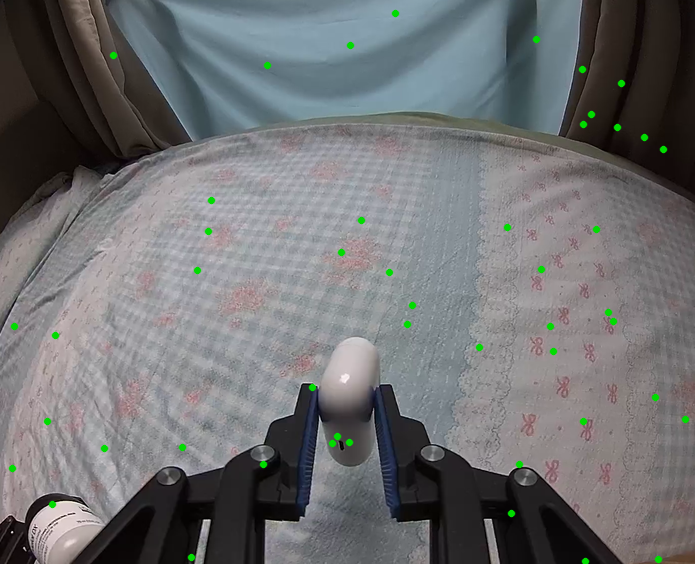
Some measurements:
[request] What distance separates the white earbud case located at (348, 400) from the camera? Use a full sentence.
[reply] From the viewpoint of this photo, the white earbud case located at (348, 400) is 104 mm away.
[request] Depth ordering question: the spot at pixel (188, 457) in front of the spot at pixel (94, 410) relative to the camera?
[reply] Yes.
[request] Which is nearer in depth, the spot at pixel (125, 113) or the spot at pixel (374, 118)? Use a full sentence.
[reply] From the camera's viewpoint, the closer of the spot at pixel (125, 113) and the spot at pixel (374, 118) is the spot at pixel (374, 118).
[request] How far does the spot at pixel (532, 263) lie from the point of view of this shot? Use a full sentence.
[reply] Looking through the camera, the spot at pixel (532, 263) is about 244 mm away.
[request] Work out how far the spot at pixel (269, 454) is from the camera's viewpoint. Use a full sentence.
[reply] The spot at pixel (269, 454) has a depth from the camera of 73 mm.
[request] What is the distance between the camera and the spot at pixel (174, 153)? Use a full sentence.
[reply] The camera is separated from the spot at pixel (174, 153) by 589 mm.
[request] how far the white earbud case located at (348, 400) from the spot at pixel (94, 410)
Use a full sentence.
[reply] The estimated distance from the spot at pixel (94, 410) to the white earbud case located at (348, 400) is 316 mm.
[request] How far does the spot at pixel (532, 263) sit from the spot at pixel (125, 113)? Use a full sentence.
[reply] The distance from the spot at pixel (125, 113) to the spot at pixel (532, 263) is 986 mm.
